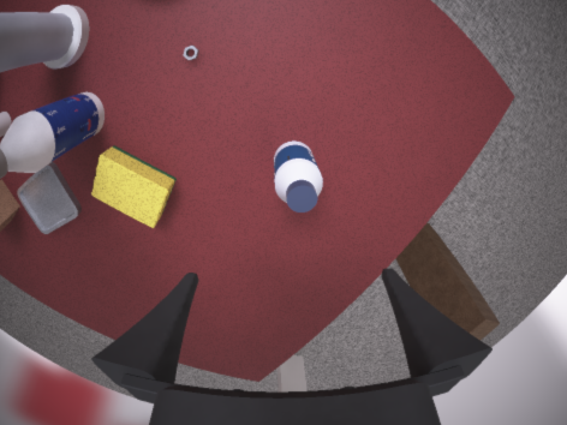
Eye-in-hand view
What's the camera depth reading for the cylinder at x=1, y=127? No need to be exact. 0.25 m.
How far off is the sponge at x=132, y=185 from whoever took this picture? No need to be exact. 0.31 m.
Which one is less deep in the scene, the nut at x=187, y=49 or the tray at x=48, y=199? The nut.
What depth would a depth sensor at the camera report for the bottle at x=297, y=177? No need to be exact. 0.26 m.
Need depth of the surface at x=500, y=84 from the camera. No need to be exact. 0.28 m.
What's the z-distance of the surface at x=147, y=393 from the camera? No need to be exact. 0.08 m.
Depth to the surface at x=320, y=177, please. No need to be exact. 0.28 m.
